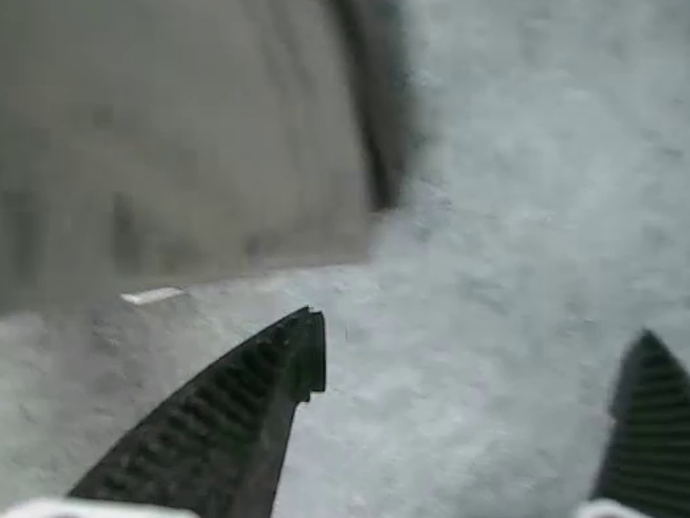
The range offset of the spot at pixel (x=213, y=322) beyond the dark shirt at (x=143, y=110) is 4.1 centimetres.
